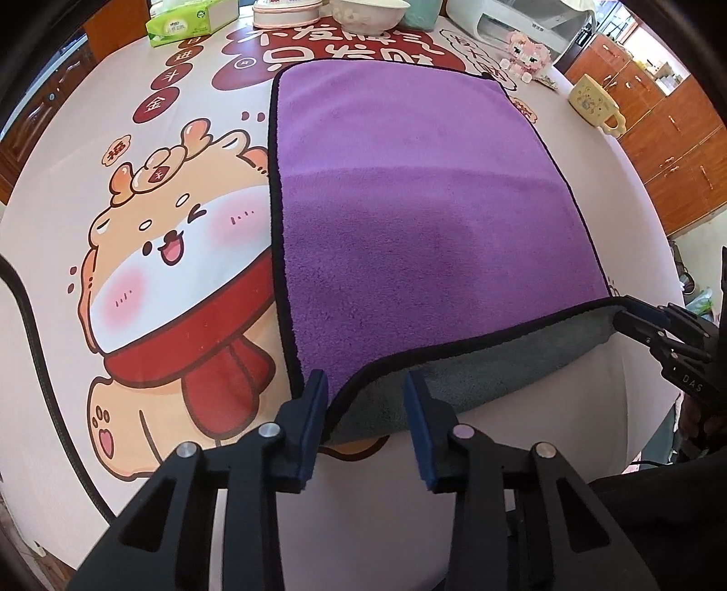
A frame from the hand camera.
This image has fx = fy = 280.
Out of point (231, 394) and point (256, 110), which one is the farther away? Point (256, 110)
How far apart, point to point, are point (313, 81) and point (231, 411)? Roughly 27.1 cm
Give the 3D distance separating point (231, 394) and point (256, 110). Roughly 21.8 cm
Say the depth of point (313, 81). Roughly 19.2 cm
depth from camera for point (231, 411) Roughly 13.0 cm
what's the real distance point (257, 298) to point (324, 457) Roughly 9.4 cm
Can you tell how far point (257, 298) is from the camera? Roughly 14.7 cm
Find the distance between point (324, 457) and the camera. Roughly 13.3 cm
